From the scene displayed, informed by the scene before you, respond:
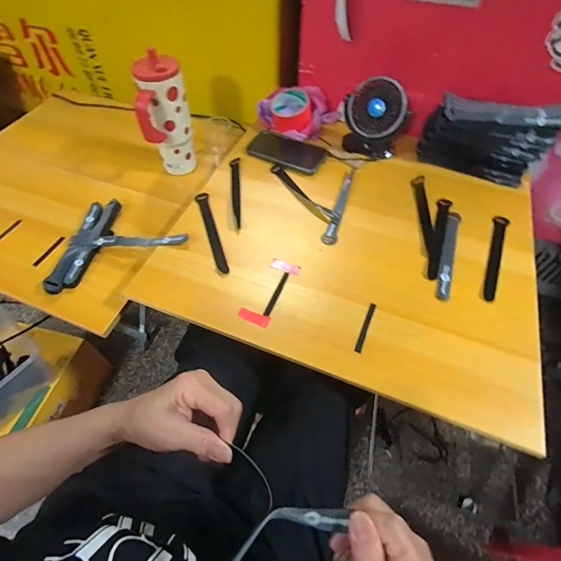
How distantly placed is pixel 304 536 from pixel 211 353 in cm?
26.3

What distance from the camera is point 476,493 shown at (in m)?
0.877

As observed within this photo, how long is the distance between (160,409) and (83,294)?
38.0cm

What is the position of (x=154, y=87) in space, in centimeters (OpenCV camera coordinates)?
(-22.3, -34.2, 58.6)

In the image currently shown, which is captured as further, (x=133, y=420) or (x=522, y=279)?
(x=522, y=279)

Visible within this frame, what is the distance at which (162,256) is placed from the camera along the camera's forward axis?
0.560 metres

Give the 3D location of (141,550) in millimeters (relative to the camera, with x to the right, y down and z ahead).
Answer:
(-122, 236, 298)

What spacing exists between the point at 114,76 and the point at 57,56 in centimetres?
20.8

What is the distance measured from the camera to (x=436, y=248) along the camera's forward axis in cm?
57.9

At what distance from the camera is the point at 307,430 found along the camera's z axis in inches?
17.76

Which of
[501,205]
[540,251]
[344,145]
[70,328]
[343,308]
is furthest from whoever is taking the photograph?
[70,328]

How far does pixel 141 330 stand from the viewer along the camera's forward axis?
101.5 cm

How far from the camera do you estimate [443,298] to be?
0.527 m

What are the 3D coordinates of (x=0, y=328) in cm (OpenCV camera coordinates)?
(-73.7, 12.6, 87.2)

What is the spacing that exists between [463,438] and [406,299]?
66.0cm

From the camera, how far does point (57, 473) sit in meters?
0.328

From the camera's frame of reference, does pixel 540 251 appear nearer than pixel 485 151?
No

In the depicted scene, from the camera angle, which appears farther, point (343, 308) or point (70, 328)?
point (70, 328)

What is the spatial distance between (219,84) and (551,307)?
1168mm

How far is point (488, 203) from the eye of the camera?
647 mm

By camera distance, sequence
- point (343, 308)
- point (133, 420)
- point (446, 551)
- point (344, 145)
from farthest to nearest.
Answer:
point (446, 551)
point (344, 145)
point (343, 308)
point (133, 420)

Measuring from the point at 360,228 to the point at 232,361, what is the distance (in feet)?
1.044

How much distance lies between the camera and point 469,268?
55.8 cm
